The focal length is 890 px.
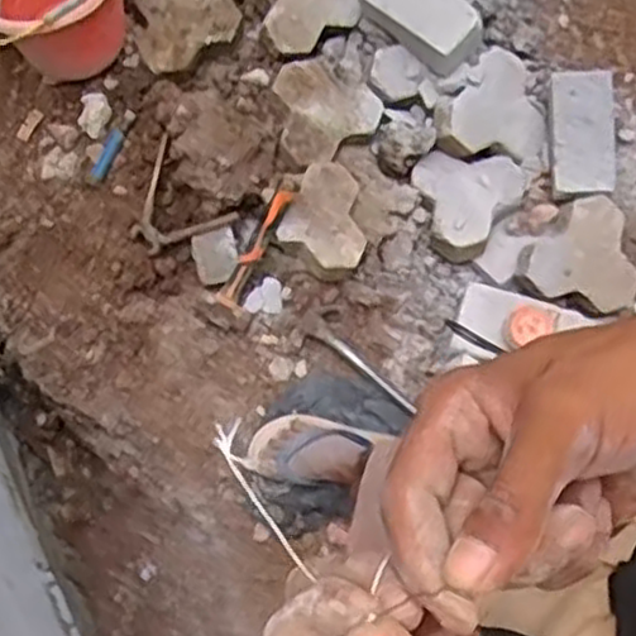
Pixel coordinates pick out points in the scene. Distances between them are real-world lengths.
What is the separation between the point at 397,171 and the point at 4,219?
70.7 centimetres

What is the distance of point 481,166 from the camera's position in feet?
5.012

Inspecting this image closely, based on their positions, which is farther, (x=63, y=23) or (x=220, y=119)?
(x=63, y=23)

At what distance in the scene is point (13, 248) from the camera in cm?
157.0

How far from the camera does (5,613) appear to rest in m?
1.182

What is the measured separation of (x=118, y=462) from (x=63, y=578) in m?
0.229

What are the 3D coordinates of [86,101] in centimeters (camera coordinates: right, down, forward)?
(-41.9, -39.2, 159.2)

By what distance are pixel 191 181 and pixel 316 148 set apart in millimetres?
222

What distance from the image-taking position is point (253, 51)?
5.304ft

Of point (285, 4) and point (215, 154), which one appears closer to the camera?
point (215, 154)

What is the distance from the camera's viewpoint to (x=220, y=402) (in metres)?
1.495

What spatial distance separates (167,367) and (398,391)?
0.391 meters

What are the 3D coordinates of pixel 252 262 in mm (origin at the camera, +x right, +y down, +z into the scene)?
(-110, -93, 1473)

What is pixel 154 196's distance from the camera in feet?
5.093

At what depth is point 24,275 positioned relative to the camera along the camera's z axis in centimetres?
156.3

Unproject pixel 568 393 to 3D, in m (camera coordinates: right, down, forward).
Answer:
(0.075, 0.023, 0.268)

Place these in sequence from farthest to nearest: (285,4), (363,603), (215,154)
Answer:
(285,4) → (215,154) → (363,603)

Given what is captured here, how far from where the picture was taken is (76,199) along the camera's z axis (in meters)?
1.531

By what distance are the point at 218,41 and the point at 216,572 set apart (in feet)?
3.119

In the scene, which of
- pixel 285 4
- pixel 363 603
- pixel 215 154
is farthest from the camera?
pixel 285 4

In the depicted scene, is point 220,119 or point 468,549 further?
point 220,119

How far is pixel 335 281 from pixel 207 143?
12.17 inches

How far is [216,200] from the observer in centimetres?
147.0
